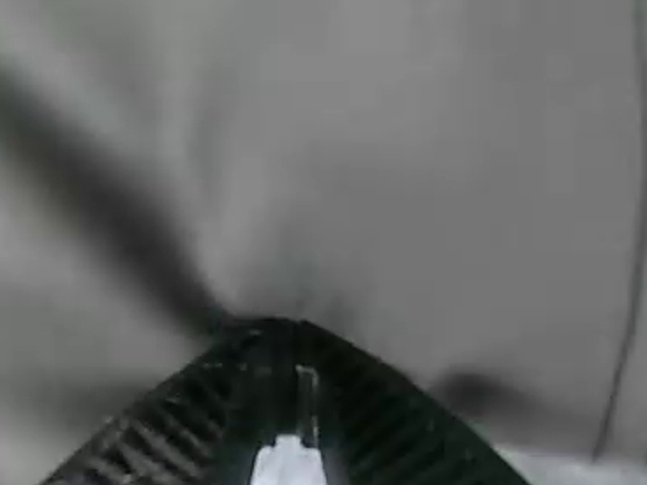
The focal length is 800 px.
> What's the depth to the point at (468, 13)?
113 mm
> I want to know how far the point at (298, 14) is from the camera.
115 mm
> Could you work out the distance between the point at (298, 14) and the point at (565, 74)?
40 mm
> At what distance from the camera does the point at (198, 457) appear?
101 mm
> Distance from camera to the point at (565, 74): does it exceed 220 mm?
no
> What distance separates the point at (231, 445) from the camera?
106 mm
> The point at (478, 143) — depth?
122 mm
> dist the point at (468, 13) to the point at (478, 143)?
20 mm
